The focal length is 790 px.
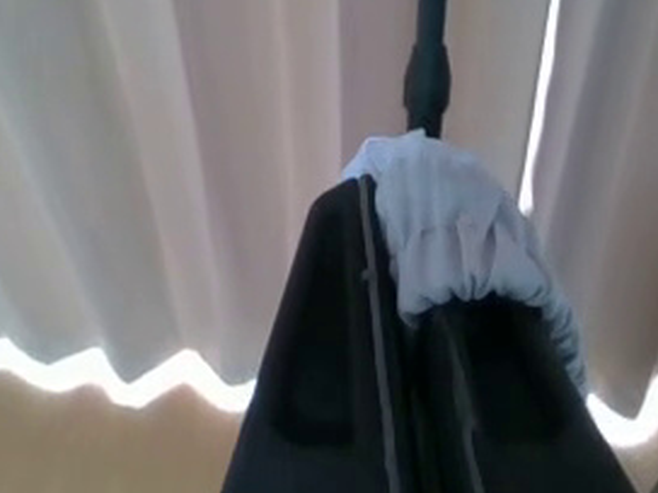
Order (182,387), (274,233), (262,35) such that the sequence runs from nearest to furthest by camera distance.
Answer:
(262,35) < (274,233) < (182,387)

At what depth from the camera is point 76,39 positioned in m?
0.863

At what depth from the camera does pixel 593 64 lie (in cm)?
80.4

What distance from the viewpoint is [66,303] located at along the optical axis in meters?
1.228

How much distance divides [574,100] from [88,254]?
2.243ft

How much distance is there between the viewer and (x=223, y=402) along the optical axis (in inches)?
51.60

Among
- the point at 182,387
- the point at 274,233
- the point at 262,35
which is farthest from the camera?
the point at 182,387

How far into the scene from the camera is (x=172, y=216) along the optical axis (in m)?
1.064

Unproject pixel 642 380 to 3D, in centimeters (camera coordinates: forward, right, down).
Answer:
(122.2, 48.8, 21.0)

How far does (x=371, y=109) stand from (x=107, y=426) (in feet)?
2.427

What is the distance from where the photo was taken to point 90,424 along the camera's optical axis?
129.5cm

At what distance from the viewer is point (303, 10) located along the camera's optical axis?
0.804m

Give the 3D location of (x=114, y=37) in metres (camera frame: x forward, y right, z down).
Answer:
(0.861, -0.235, -0.229)

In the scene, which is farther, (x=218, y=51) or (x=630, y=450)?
(x=630, y=450)

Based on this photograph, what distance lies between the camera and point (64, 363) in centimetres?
136.7

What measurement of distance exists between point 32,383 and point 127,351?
214 mm

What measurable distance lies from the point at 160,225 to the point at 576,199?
54.9 cm

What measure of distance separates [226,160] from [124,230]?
21.0 centimetres

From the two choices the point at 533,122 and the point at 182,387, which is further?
the point at 182,387

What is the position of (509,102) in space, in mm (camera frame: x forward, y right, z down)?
(863, 198, -158)

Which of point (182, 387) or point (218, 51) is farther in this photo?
point (182, 387)

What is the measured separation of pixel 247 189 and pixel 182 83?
172 mm

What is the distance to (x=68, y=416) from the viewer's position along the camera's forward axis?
1.307 metres
